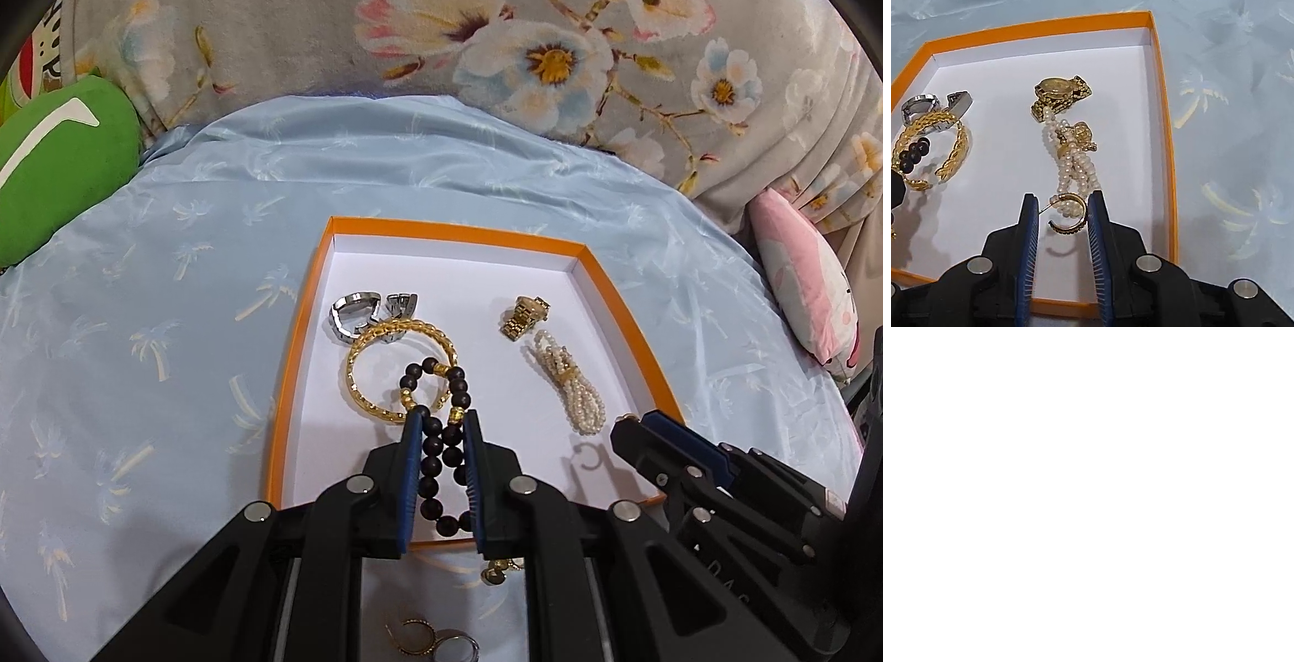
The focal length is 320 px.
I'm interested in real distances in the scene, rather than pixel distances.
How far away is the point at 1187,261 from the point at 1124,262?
6.7 cm

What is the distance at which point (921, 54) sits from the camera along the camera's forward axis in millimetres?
251

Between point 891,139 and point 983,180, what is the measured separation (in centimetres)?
10.1

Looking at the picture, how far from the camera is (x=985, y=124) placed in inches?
8.57

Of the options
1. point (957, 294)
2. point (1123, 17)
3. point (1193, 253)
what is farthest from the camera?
point (1123, 17)

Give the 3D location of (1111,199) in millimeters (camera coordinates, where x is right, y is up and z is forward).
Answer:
(10, -19, 168)

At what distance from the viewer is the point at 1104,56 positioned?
243 mm

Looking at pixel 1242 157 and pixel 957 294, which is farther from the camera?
pixel 1242 157

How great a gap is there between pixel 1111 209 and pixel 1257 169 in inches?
3.29

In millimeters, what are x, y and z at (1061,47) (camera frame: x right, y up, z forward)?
(-25, 96, 253)

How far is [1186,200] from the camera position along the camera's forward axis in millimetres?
161

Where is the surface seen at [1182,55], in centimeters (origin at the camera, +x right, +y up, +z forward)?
(7.1, 8.2, 23.1)

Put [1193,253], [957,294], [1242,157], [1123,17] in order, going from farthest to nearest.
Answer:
[1123,17]
[1242,157]
[1193,253]
[957,294]

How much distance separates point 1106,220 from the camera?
10.5 centimetres

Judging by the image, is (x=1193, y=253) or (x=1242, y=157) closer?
(x=1193, y=253)

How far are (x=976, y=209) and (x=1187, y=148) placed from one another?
12.7cm

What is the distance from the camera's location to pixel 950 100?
0.738 feet

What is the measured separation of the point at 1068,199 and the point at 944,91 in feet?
0.53

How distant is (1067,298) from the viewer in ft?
0.46

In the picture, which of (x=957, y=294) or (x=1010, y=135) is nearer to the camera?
(x=957, y=294)

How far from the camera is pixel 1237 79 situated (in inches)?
7.98

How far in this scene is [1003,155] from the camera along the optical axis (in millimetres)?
198

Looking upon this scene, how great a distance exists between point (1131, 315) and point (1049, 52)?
23.2cm
